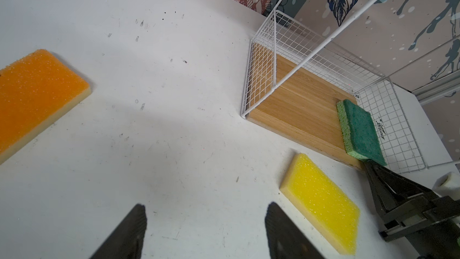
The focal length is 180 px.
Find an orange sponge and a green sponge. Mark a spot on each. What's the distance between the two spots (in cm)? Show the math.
Orange sponge: pixel (2, 110), depth ≈ 17.5 cm
Green sponge: pixel (359, 134), depth ≈ 34.6 cm
Offset in the image plane ≈ 48.7 cm
Depth offset = 34.6 − 17.5 = 17.1 cm
Total distance = √(offset in the image plane² + depth offset²) = √(48.7² + 17.1²) = 51.6 cm
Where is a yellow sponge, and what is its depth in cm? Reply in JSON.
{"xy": [315, 195], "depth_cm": 26.4}
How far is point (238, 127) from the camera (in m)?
0.293
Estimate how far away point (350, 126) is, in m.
0.354
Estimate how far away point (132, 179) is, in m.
0.205
